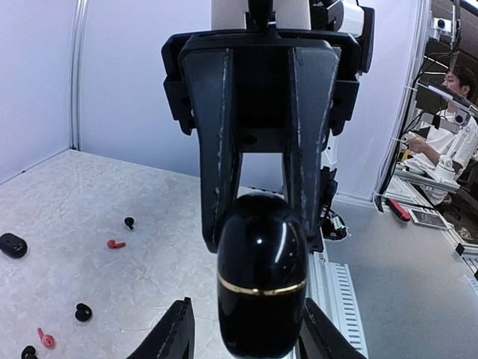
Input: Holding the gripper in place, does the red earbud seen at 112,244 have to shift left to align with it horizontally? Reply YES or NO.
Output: NO
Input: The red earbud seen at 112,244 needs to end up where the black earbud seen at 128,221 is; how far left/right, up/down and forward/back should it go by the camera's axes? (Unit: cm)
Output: Right by 0.6 centimetres, up by 3.2 centimetres, forward by 6.4 centimetres
